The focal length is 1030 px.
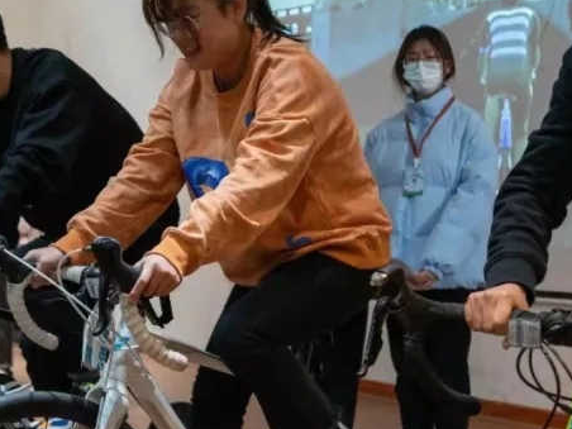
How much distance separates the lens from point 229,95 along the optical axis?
2055mm

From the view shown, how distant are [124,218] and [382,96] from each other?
3386 millimetres

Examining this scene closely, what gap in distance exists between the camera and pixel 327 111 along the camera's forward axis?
1963mm

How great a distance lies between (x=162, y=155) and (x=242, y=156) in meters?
0.41

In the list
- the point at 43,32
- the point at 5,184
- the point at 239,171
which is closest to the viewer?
the point at 239,171

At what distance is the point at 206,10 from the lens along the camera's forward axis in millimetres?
1934

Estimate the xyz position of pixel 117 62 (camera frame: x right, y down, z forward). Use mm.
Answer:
(-1133, -1013, 6979)

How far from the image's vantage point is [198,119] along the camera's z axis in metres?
2.12

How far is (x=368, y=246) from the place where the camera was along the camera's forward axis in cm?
204

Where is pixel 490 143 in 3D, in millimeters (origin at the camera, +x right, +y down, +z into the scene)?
(713, -246, 3617)

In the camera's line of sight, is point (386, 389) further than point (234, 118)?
Yes

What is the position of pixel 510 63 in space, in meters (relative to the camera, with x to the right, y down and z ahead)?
(1.03, -0.69, 4.77)

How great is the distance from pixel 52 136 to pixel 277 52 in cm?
75

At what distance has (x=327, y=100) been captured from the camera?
1.97 meters

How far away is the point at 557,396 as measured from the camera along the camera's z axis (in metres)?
1.25

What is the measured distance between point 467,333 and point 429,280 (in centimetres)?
26

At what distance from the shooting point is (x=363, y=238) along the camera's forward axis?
2.03 metres

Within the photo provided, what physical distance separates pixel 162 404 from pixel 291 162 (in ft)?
1.60

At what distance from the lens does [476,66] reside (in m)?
4.91

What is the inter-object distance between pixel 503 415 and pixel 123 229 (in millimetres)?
3048

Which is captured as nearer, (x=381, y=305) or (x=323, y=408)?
(x=381, y=305)

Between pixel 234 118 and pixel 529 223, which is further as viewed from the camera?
pixel 234 118

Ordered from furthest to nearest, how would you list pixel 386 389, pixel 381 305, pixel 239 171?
pixel 386 389, pixel 239 171, pixel 381 305
